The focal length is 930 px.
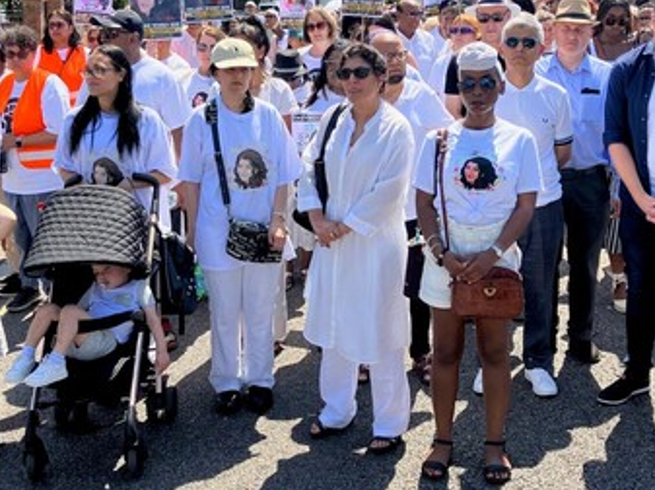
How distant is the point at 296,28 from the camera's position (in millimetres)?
13577

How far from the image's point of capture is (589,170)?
19.3 ft

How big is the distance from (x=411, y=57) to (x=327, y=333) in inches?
178

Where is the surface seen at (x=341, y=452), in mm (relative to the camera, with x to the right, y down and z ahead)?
(73, 1083, 4933)

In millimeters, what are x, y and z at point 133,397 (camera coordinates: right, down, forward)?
(-978, 766, 4757)

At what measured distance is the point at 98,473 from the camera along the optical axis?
188 inches

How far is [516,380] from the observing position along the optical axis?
230 inches

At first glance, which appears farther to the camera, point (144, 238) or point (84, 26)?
point (84, 26)

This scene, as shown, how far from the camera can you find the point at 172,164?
5.45m

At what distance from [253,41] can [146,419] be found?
296 cm

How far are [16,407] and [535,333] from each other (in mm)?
3172

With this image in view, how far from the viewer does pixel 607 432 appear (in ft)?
16.6

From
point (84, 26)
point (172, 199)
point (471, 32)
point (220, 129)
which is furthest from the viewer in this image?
point (84, 26)

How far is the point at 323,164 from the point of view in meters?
4.83

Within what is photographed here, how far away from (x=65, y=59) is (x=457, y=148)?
4911 mm

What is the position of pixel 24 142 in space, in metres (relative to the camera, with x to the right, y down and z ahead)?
(-2.27, -0.77, 6.98)

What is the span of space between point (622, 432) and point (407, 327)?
1321 mm

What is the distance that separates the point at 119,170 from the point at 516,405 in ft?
8.75

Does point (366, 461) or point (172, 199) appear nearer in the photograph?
point (366, 461)

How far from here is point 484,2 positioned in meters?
8.27

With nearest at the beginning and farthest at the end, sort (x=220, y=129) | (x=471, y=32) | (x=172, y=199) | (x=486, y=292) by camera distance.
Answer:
(x=486, y=292) → (x=220, y=129) → (x=172, y=199) → (x=471, y=32)

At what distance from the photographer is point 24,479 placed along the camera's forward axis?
186 inches

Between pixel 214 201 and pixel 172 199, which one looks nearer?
pixel 214 201
